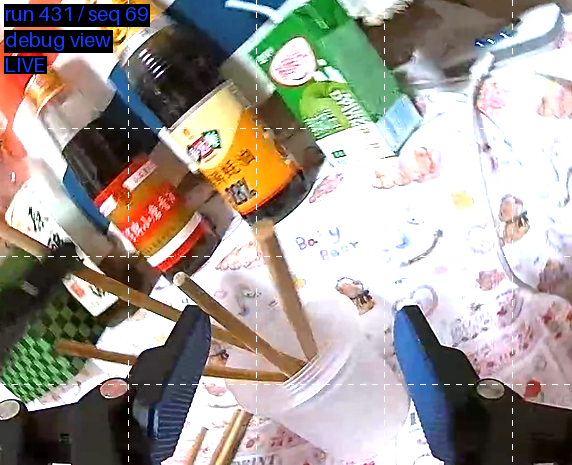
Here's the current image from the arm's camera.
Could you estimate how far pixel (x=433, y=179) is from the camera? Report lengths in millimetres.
Roughly 233 mm from the viewpoint.

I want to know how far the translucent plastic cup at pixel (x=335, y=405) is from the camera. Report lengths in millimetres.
About 209 mm.

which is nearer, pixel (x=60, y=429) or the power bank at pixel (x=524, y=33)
Pixel (x=60, y=429) is the nearer one.

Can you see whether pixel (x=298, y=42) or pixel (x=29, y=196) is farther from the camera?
Pixel (x=29, y=196) is farther.

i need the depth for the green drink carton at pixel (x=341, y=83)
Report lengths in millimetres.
Depth: 214 mm.

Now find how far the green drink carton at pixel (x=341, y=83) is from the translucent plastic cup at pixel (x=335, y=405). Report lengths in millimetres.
I'd say 189 mm.

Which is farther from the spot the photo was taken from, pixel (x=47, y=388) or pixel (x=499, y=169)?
pixel (x=47, y=388)

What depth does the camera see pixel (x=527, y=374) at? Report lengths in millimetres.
Maybe 199 mm.

